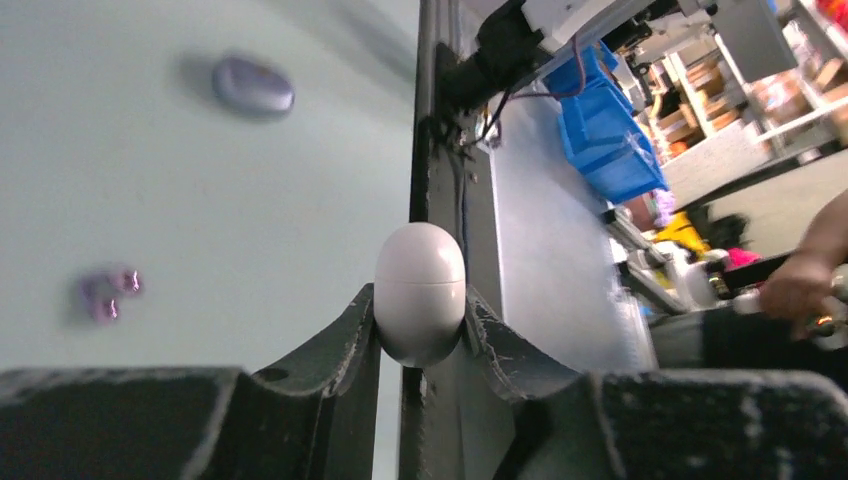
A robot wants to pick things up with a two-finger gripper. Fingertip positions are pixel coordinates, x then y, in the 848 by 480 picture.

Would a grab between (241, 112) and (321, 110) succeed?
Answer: No

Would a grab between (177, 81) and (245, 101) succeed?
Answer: No

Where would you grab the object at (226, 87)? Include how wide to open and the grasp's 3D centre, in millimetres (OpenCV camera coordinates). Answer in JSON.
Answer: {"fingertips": [[206, 70], [293, 116]], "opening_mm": 76, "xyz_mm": [-148, -124, 364]}

